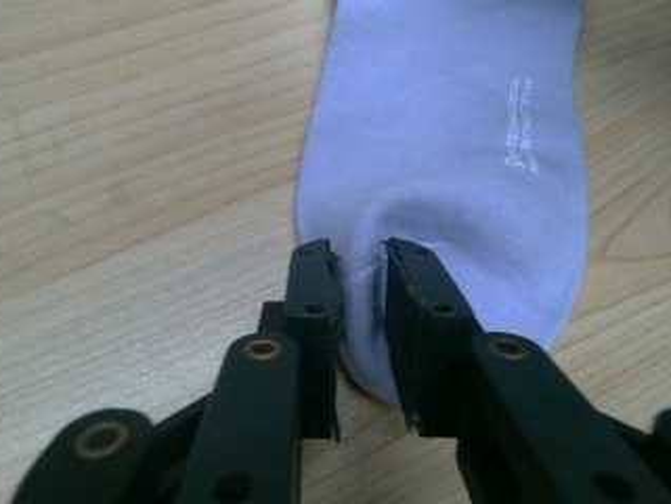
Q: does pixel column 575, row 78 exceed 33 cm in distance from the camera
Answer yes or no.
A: no
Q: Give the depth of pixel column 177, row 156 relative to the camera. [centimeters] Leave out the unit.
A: 12.8
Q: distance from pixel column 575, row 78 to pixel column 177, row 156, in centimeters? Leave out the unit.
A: 13.3
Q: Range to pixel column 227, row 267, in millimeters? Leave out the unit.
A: 117
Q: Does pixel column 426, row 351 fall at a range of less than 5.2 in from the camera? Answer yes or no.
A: yes
